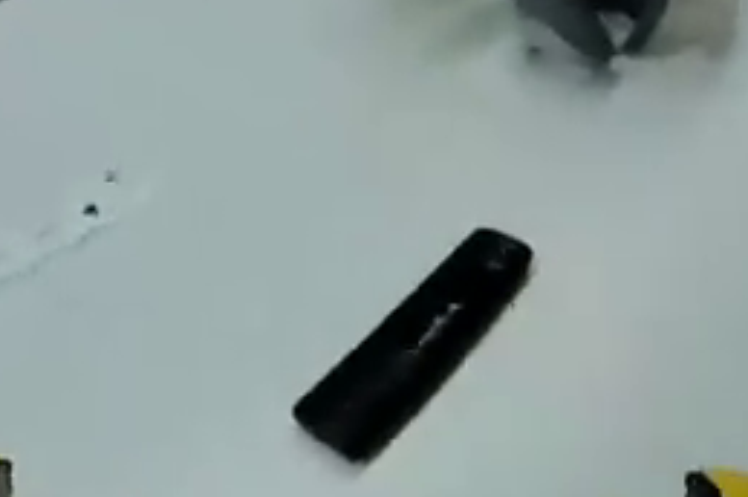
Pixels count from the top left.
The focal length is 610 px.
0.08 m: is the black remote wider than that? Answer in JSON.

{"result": false}

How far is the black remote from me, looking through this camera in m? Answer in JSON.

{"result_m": 0.25}

